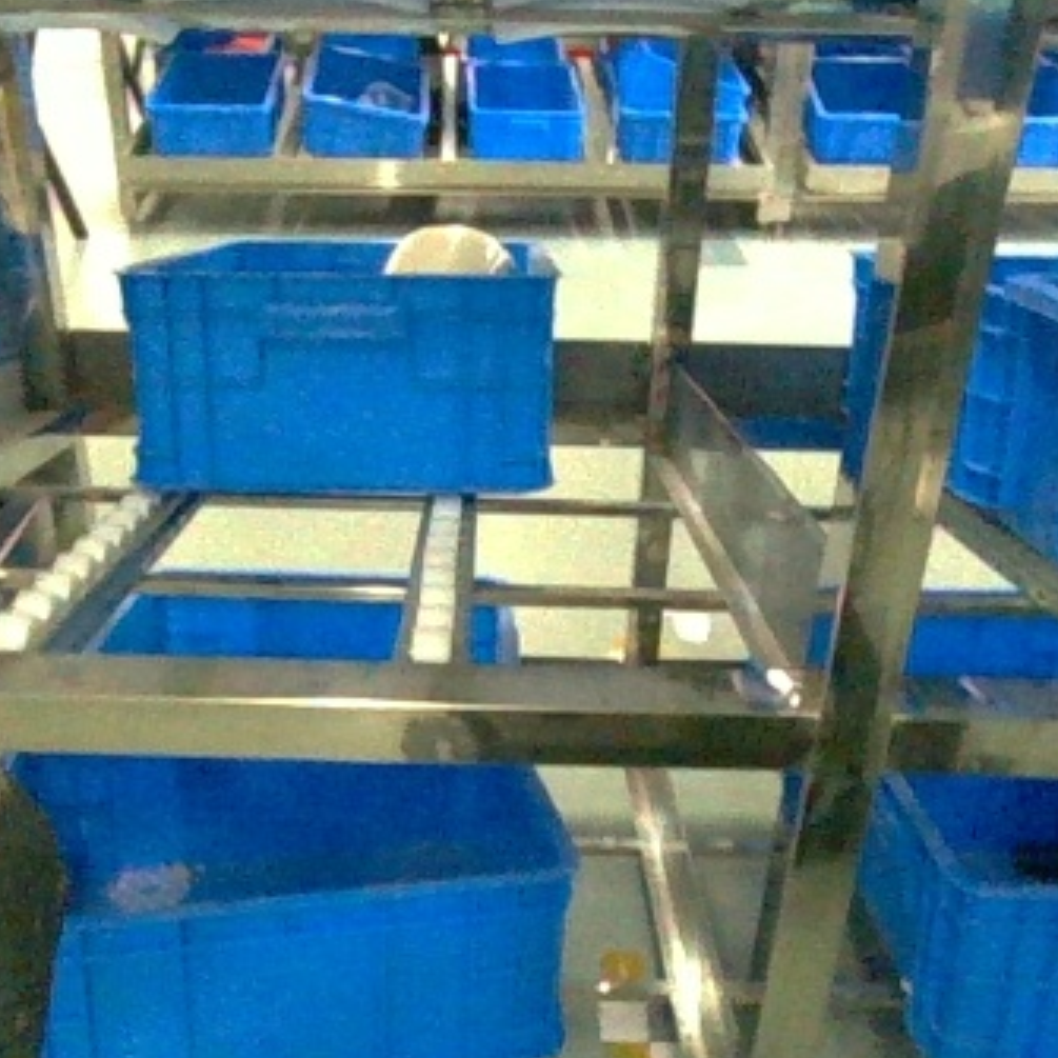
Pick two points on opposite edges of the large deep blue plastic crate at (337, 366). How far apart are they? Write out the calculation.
Real size: about 30.0 cm
Endpoints: (137, 366), (551, 366)
Apparent size = 551 - 137 = 414 px
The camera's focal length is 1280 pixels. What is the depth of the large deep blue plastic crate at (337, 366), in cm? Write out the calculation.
Distance from the camera = focal length * real size / apparent size = 1280 * 30.0 / 414 = 92.8 cm
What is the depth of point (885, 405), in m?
0.559
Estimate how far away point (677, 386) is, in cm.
126.0
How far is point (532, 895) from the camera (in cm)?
89.7
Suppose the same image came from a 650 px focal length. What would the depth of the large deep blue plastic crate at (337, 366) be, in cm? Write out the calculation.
Distance from the camera = focal length * real size / apparent size = 650 * 30.0 / 414 = 47.1 cm
